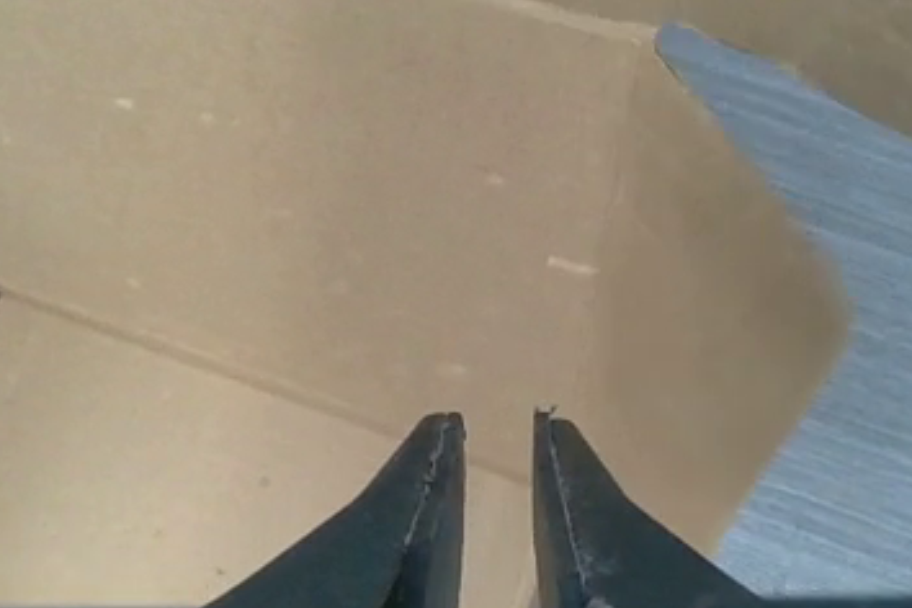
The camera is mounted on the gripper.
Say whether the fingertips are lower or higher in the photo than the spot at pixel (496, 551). higher
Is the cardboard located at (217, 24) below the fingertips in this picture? no
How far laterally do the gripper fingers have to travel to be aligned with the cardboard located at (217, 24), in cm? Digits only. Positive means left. 5.6
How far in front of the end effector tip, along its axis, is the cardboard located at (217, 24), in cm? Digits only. 9.2
